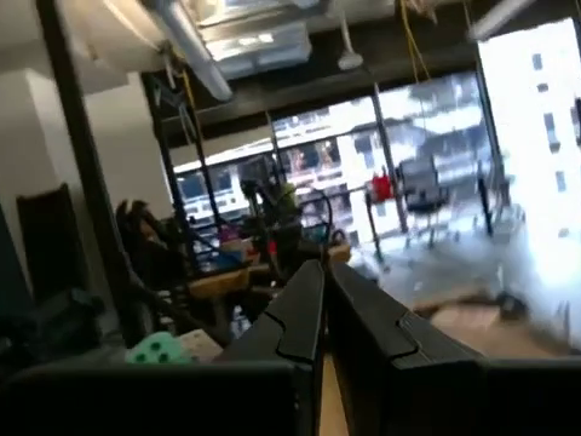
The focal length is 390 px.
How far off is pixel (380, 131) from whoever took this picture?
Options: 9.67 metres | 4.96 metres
4.96 metres
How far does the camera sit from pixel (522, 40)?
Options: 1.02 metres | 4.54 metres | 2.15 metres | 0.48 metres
4.54 metres
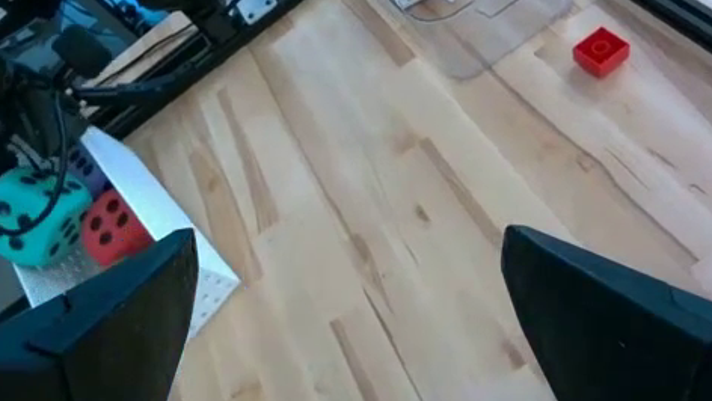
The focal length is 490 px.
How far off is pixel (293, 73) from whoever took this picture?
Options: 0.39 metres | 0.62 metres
0.62 metres
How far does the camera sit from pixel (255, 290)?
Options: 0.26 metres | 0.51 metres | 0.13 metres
0.51 metres
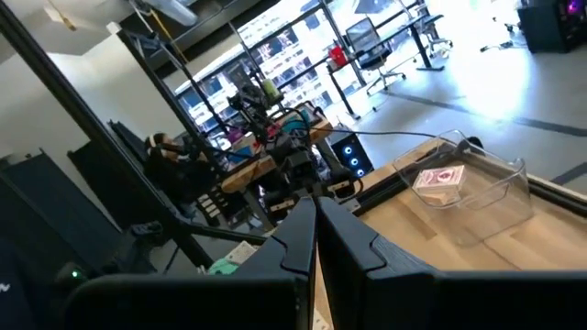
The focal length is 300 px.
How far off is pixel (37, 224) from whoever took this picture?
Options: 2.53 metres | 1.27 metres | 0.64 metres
2.53 metres
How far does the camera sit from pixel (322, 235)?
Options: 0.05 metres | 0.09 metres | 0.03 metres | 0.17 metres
0.09 metres
